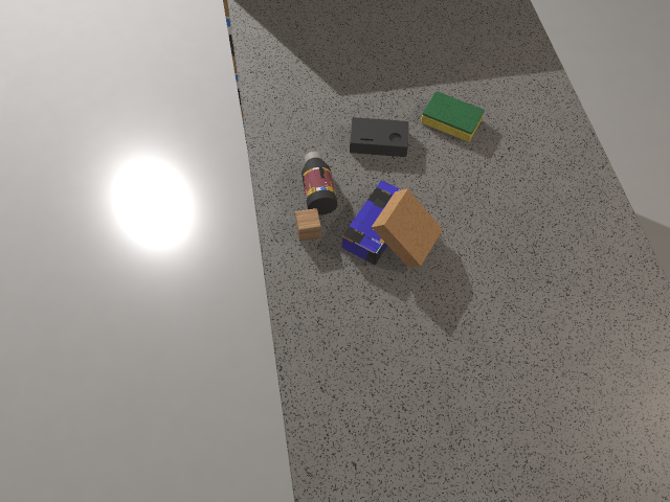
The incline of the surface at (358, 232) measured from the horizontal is 0°.
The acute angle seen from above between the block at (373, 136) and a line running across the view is 5°.
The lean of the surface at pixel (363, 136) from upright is 89°.
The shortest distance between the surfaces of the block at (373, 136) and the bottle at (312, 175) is 55 mm.
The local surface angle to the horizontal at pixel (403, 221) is 40°.
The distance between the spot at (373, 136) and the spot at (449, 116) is 146 mm.
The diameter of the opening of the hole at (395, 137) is 22 mm.
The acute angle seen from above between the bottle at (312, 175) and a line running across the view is 80°.
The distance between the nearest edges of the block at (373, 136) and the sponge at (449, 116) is 33 mm.
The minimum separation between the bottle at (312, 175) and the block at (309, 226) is 8 mm.
